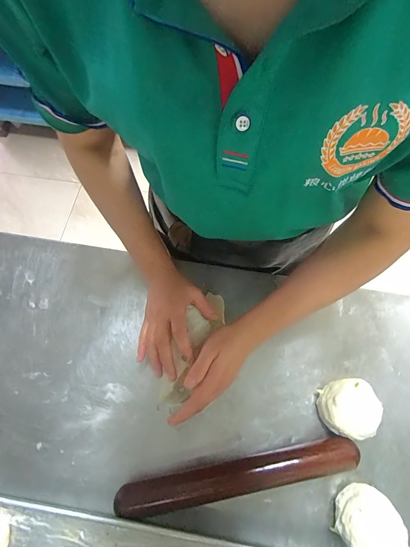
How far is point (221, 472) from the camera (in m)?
0.37
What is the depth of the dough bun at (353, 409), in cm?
40.4
